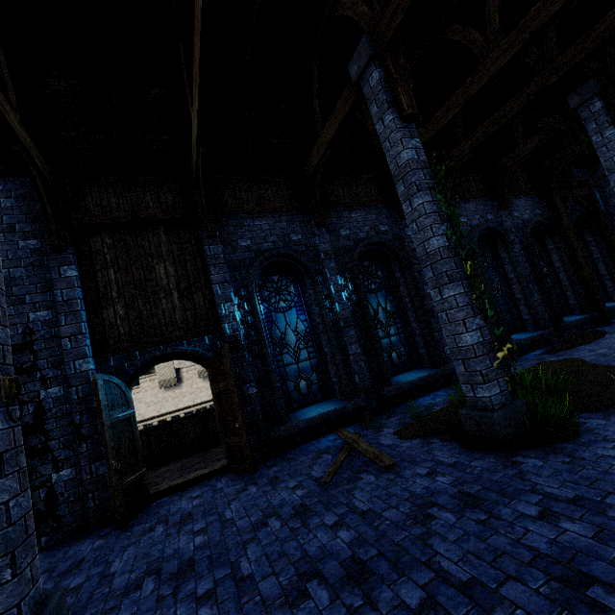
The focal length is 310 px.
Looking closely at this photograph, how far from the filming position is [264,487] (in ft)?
17.4

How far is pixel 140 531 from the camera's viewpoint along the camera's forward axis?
16.1 feet

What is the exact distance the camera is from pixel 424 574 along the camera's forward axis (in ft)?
8.46

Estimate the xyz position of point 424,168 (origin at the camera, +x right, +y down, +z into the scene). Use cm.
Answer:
(197, -234, 518)

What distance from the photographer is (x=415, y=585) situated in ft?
8.17

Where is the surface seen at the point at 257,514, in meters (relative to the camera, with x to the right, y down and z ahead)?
(-0.72, 2.98, 4.42)

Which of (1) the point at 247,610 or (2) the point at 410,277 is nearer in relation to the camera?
(1) the point at 247,610

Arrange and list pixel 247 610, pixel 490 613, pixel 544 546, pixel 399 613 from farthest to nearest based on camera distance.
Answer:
1. pixel 247 610
2. pixel 544 546
3. pixel 399 613
4. pixel 490 613

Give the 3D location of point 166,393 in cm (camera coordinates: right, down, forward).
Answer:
(-1134, 693, 2477)

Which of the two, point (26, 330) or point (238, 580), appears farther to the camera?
point (26, 330)

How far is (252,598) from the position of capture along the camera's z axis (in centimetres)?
284

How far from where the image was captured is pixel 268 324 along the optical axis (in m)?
7.98

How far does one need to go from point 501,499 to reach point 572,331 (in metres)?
11.8

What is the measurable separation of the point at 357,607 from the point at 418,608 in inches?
18.5

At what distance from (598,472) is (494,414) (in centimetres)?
122

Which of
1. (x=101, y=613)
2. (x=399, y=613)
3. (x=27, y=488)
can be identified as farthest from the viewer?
(x=101, y=613)

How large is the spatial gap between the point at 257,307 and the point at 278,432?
2853mm

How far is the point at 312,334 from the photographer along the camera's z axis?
834cm

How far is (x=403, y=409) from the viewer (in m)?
7.86

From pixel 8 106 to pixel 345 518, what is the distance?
7.77 m

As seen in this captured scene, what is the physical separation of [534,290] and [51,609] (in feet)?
46.5

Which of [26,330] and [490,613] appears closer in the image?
[490,613]

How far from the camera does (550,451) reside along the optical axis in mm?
3969
